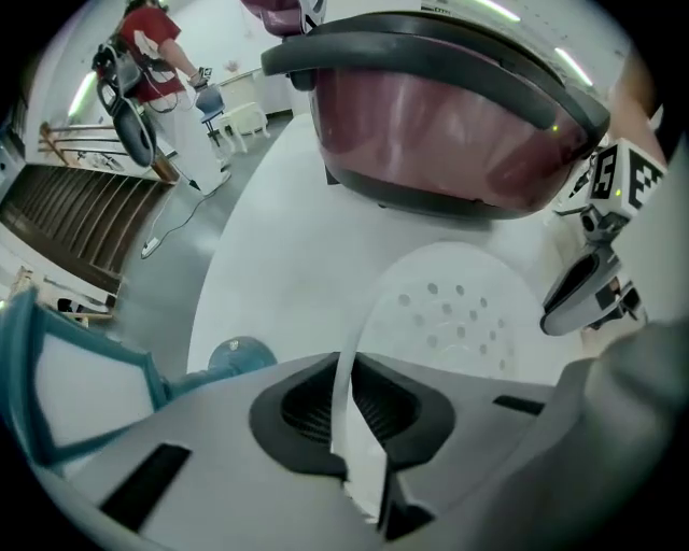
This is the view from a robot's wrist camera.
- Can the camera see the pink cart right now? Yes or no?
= no
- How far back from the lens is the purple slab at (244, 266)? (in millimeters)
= not in view
